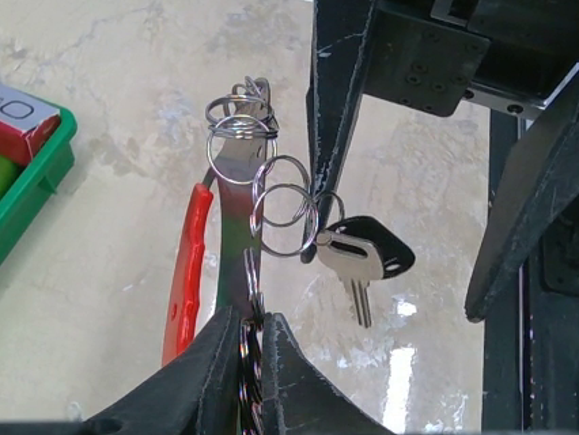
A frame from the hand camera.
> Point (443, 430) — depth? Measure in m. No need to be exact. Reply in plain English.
It's 0.44 m away.
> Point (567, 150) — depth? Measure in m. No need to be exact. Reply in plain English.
It's 0.16 m away.
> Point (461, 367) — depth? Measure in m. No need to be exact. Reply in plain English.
It's 0.46 m away.
